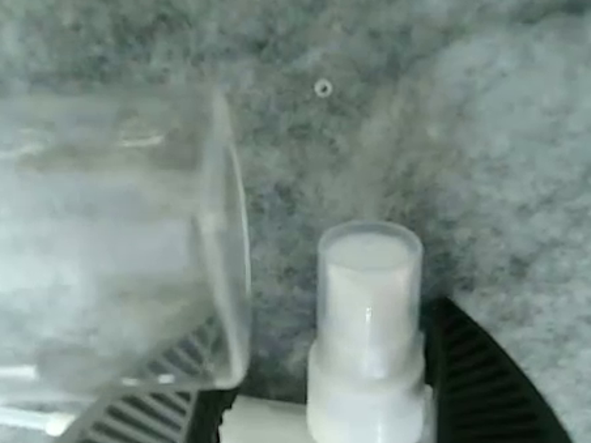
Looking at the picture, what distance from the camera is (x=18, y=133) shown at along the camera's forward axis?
0.319 ft

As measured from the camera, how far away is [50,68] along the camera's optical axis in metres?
0.092

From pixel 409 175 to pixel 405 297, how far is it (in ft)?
0.068

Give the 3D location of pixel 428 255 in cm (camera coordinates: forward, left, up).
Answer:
(10.9, -2.5, -0.6)

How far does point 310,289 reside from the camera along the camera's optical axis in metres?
0.113

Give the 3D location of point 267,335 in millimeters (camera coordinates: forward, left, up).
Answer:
(118, 6, -23)

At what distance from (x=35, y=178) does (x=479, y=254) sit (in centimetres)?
7.9

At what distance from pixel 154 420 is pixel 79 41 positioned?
60 millimetres

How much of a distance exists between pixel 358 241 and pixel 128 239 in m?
0.041

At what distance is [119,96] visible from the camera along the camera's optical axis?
94mm

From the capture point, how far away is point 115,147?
0.322 feet

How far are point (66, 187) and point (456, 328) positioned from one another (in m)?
0.076

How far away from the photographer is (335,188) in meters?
0.102

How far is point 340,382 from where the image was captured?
0.102 m

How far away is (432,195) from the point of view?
103 mm

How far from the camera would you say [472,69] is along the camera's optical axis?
92 mm

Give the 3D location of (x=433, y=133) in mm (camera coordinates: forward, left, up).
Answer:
(98, -23, 14)
